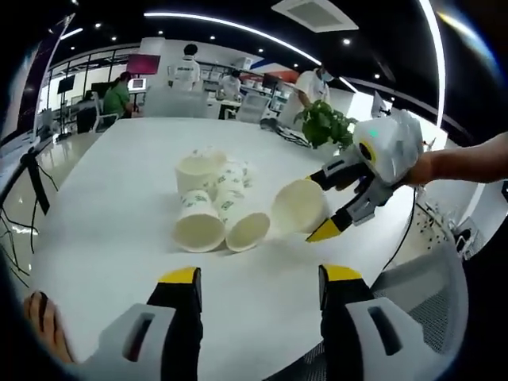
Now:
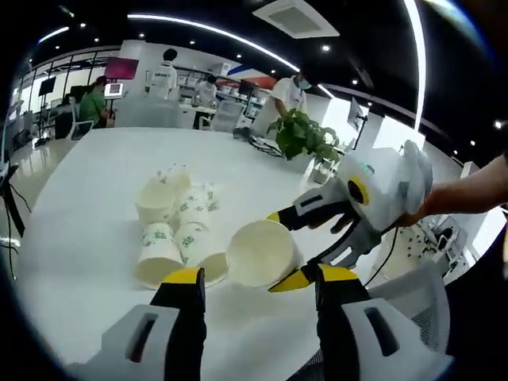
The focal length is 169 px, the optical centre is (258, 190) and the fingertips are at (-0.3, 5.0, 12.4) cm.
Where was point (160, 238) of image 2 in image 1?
[201, 200]
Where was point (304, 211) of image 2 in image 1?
[330, 173]
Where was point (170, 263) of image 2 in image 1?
[212, 220]
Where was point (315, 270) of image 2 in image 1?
[343, 218]
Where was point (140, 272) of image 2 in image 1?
[178, 233]
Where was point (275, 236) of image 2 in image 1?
[311, 192]
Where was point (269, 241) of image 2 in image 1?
[306, 197]
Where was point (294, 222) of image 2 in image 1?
[324, 184]
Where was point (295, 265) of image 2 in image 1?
[326, 215]
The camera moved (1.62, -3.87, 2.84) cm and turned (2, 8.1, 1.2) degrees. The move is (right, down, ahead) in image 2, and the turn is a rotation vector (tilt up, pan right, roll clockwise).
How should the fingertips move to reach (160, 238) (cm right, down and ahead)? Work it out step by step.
Same point in image 1: (201, 200)
Lens distortion: too large to triangulate
Estimated depth ≈ 19.2 cm
Right of the camera ≈ -13.1 cm
Down from the camera ≈ 6.4 cm
Offset = (right, down, depth) - fingertips = (-13.1, 6.4, 19.2) - (-0.3, 5.0, 12.4) = (-12.8, 1.4, 6.8) cm
If I closed now, would that point be between the fingertips? no
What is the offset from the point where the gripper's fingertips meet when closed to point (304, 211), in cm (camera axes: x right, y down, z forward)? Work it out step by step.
Same point in image 1: (330, 173)
Lens distortion: small
With the camera's turn undone = (330, 173) rotated by (-2, -8.1, -1.2) degrees = (303, 178)
Disparity in y = 178 - 211 = -33 px
Pixels from centre = 178 - 190 = -12 px
Depth = (focal length × move down - pixels from centre × move ahead) / disparity = (169 × (-3.87) - (-12) × 2.84) / (-33) = (-654.03 - (-34.08)) / (-33) = -619.95 / (-33) = 18.8 cm
Right of the camera ≈ 5.3 cm
Down from the camera ≈ 2.4 cm
Offset = (right, down, depth) - fingertips = (5.3, 2.4, 18.8) - (-0.3, 5.0, 12.4) = (5.6, -2.6, 6.4) cm
If I closed now, would that point be between the fingertips? no
